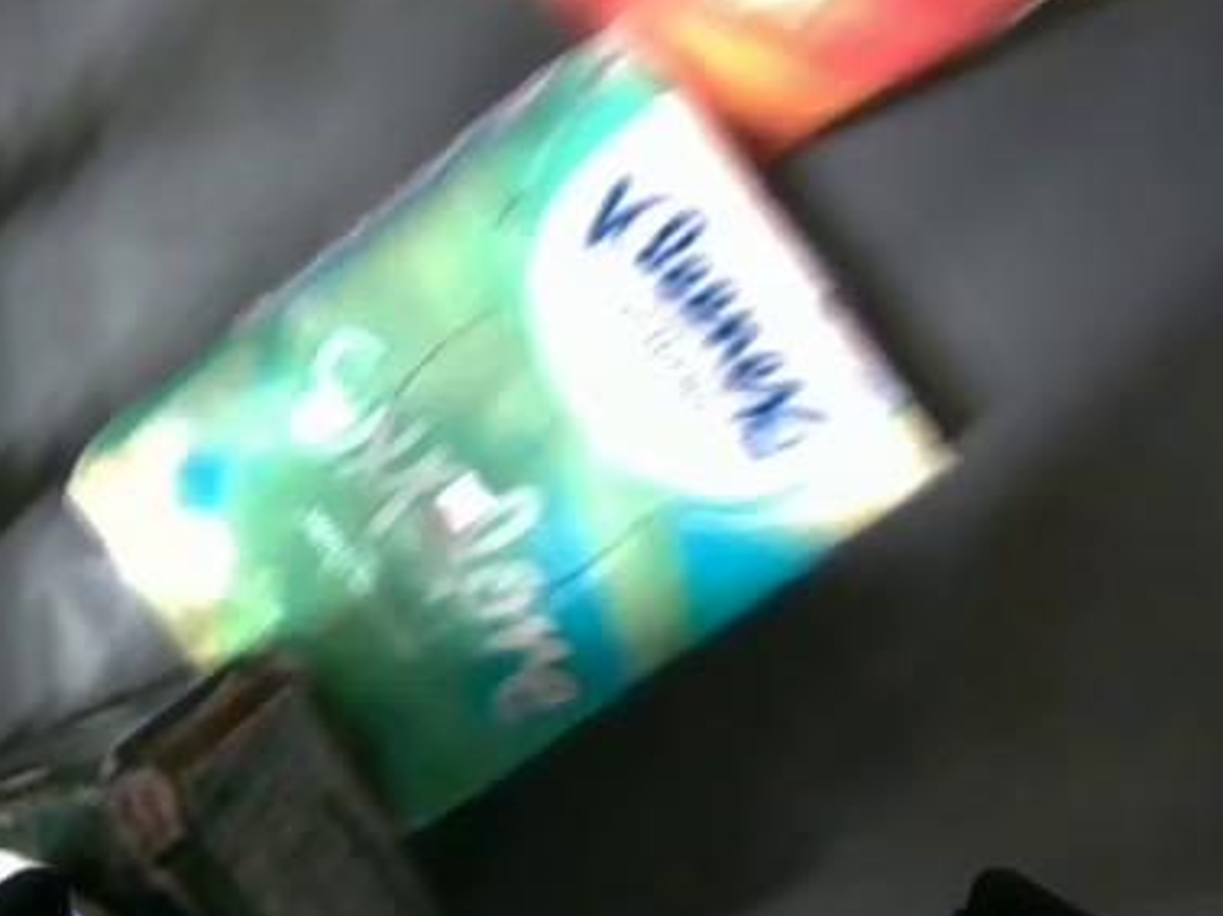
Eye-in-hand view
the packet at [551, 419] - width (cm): 6.8
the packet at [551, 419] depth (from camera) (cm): 10.1
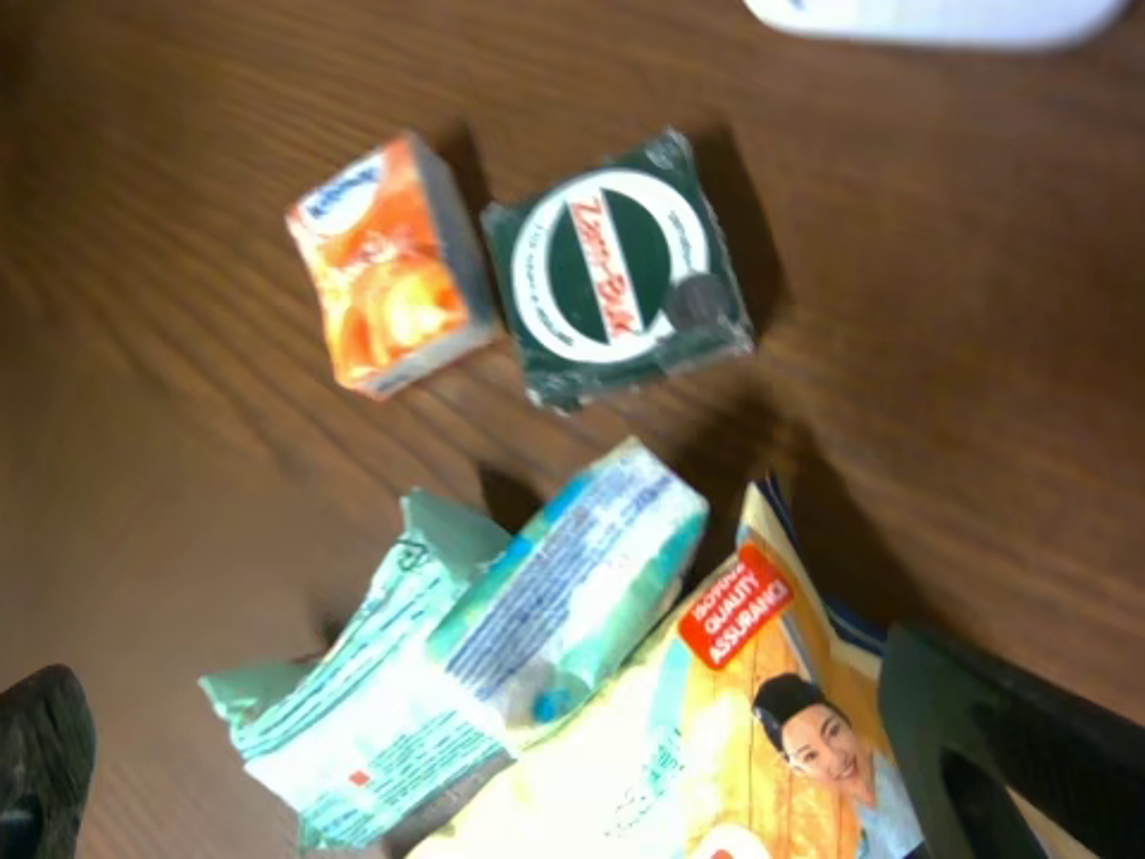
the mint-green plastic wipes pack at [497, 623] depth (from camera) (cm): 17.6
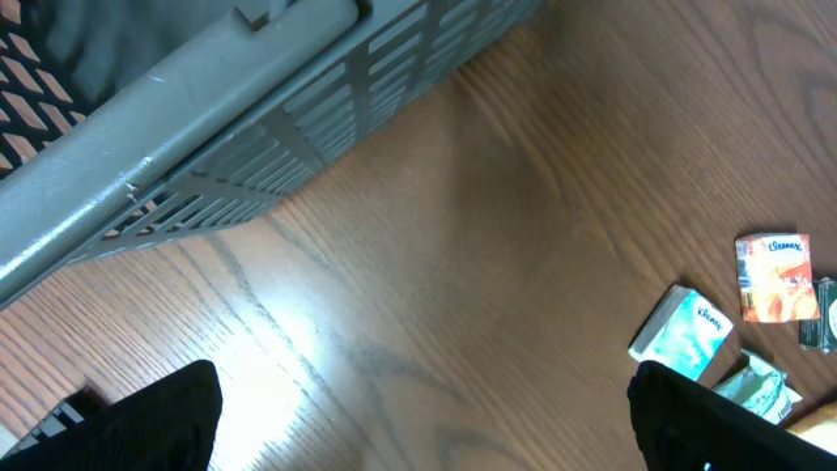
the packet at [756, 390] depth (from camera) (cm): 37.4
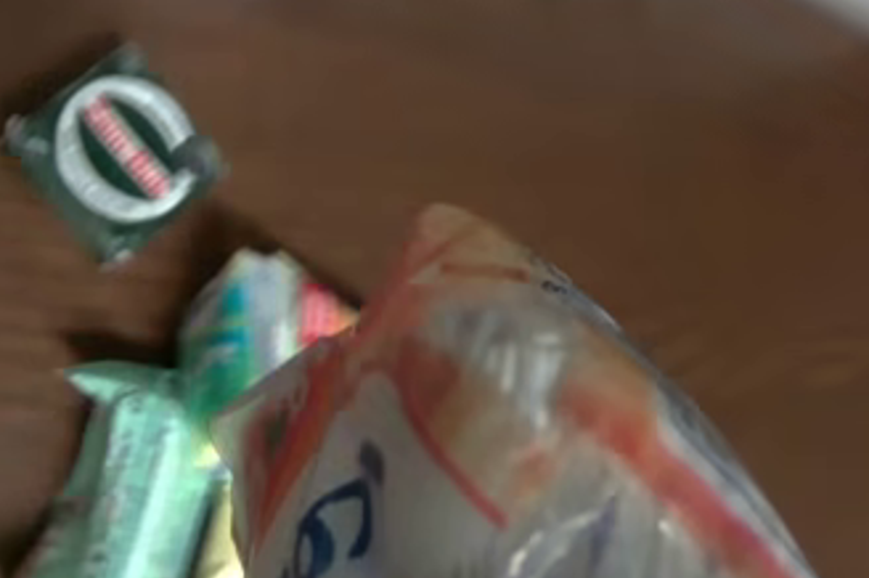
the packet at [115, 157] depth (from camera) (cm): 32.6
